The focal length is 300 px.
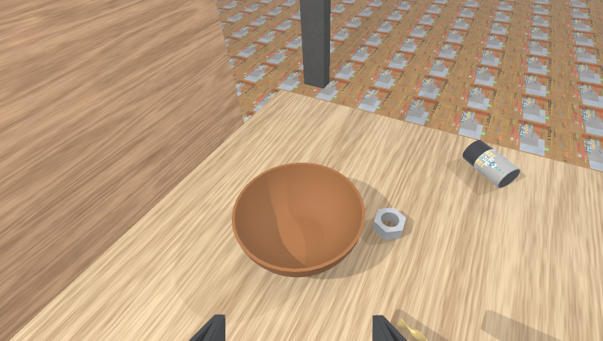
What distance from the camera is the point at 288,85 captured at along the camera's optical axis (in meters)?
1.901

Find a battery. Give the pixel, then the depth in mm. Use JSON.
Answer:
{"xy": [491, 163], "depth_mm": 382}

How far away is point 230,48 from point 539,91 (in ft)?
6.752

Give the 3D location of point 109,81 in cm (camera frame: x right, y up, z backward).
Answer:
(-27.0, 12.6, -42.4)

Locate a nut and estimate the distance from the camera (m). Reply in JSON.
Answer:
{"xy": [391, 217], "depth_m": 0.358}

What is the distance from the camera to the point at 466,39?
7.271ft

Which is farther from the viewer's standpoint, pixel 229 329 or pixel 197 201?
pixel 197 201

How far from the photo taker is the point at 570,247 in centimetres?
32.8

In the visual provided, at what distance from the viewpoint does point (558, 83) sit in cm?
175.3

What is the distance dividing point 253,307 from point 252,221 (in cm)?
9.1

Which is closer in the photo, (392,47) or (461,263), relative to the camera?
(461,263)

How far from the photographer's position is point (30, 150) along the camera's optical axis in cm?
36.8

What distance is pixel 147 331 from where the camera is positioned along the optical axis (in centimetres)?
29.2

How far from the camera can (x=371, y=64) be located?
2034mm

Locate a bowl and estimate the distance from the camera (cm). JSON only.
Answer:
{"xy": [299, 219], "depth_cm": 36.8}

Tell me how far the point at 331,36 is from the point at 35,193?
2344mm

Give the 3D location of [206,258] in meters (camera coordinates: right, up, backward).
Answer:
(-0.108, -0.100, -0.343)

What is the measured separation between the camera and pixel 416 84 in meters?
1.825

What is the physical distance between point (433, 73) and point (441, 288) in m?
1.893

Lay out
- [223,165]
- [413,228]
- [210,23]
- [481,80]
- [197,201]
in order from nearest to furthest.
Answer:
[413,228] < [197,201] < [223,165] < [210,23] < [481,80]
